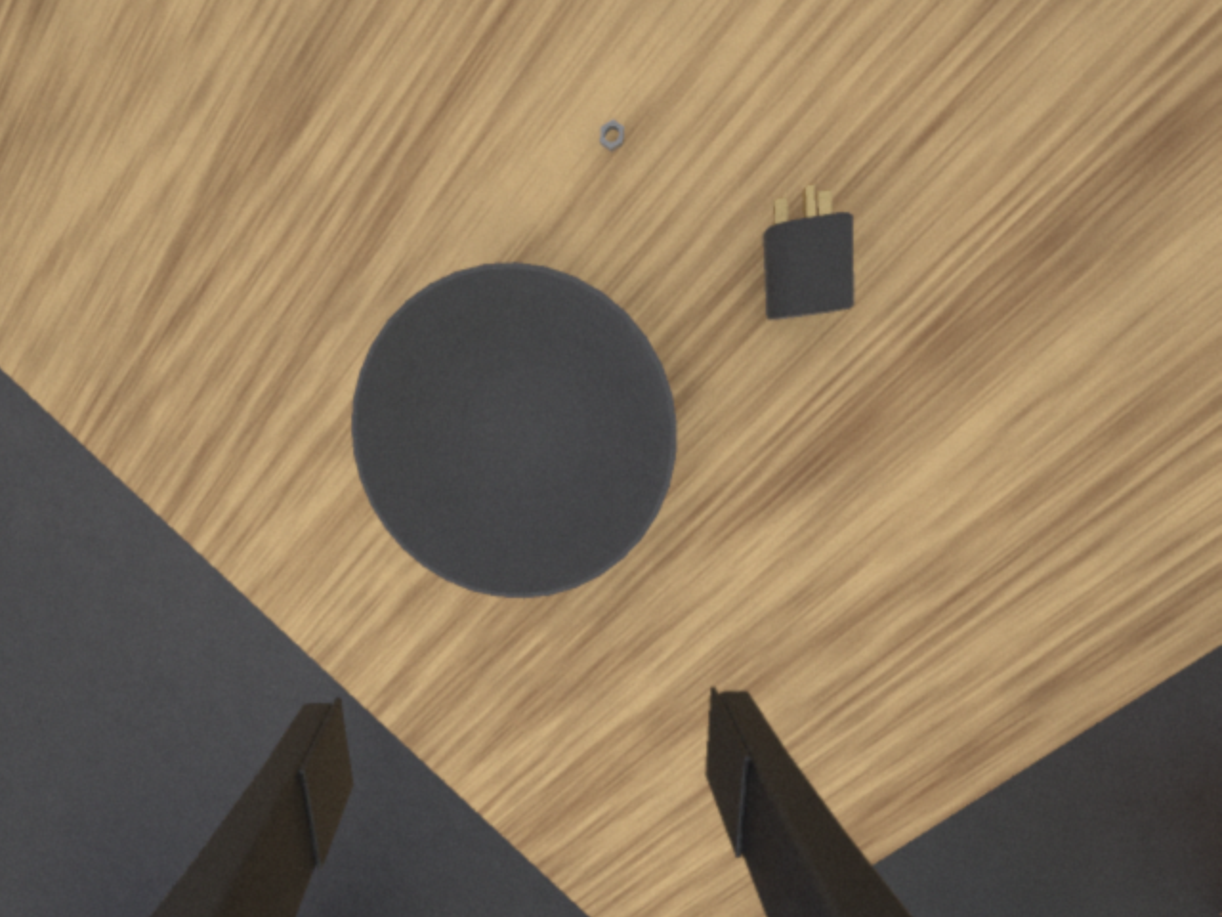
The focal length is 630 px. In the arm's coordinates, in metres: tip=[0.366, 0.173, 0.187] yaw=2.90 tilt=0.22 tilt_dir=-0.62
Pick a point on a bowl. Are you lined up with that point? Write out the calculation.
Bowl: at (514, 430)
Spot straight below the gripper: (629, 462)
Error right in the picture ≈ -0.073 m
Error up in the picture ≈ 0.018 m
Picture right, in the arm's axes = (cos(yaw), sin(yaw)) = (cos(2.90), sin(2.90)) = (-0.971, 0.239)
Picture up, in the arm's axes = (-sin(yaw), cos(yaw)) = (-0.239, -0.971)
Move = error right × picture right + error up × picture up = -0.073 × (-0.971, 0.239) + 0.018 × (-0.239, -0.971) = (0.067, -0.035) m
Target = tip + move = (0.366, 0.173) + (0.067, -0.035) = (0.433, 0.138) m
Distance to move = √(0.067² + (-0.035)²) = 0.076 m
Lined up (within 0.02 m)? 0.076 ≥ 0.02, so no
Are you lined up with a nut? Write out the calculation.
Nut: at (608, 128)
Spot straight below the gripper: (629, 462)
Error right in the picture ≈ -0.013 m
Error up in the picture ≈ 0.185 m
Picture right, in the arm's axes = (cos(yaw), sin(yaw)) = (cos(2.90), sin(2.90)) = (-0.971, 0.239)
Picture up, in the arm's axes = (-sin(yaw), cos(yaw)) = (-0.239, -0.971)
Move = error right × picture right + error up × picture up = -0.013 × (-0.971, 0.239) + 0.185 × (-0.239, -0.971) = (-0.032, -0.183) m
Target = tip + move = (0.366, 0.173) + (-0.032, -0.183) = (0.334, -0.010) m
Distance to move = √((-0.032)² + (-0.183)²) = 0.186 m
Lined up (within 0.02 m)? 0.186 ≥ 0.02, so no
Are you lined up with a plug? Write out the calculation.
Plug: at (808, 258)
Spot straight below the gripper: (629, 462)
Error right in the picture ≈ 0.092 m
Error up in the picture ≈ 0.107 m
Picture right, in the arm's axes = (cos(yaw), sin(yaw)) = (cos(2.90), sin(2.90)) = (-0.971, 0.239)
Picture up, in the arm's axes = (-sin(yaw), cos(yaw)) = (-0.239, -0.971)
Move = error right × picture right + error up × picture up = 0.092 × (-0.971, 0.239) + 0.107 × (-0.239, -0.971) = (-0.115, -0.082) m
Target = tip + move = (0.366, 0.173) + (-0.115, -0.082) = (0.251, 0.091) m
Distance to move = √((-0.115)² + (-0.082)²) = 0.141 m
Lined up (within 0.02 m)? 0.141 ≥ 0.02, so no
